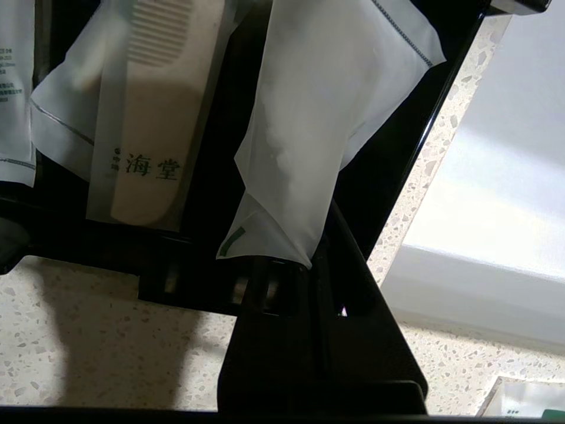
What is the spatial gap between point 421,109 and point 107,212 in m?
0.13

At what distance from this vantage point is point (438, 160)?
196mm

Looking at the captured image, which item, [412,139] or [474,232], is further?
[474,232]

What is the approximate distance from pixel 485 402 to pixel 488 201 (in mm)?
187

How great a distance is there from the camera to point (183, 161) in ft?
0.51

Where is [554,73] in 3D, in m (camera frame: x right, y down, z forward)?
(0.239, -0.122, 0.346)

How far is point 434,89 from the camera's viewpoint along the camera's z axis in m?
0.13

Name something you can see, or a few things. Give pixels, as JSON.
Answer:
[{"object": "clear packet", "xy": [328, 118]}]

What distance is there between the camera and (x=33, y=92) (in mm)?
134

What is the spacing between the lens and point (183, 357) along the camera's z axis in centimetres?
21.3

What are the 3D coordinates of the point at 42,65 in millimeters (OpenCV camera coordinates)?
(-87, -53, 135)

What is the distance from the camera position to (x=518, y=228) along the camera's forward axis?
391mm

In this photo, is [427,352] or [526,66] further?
[526,66]

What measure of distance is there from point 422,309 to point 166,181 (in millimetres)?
191

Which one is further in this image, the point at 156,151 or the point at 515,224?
the point at 515,224

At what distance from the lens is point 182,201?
0.537ft

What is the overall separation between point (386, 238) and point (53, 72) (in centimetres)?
16.8

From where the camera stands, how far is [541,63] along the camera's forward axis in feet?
1.11
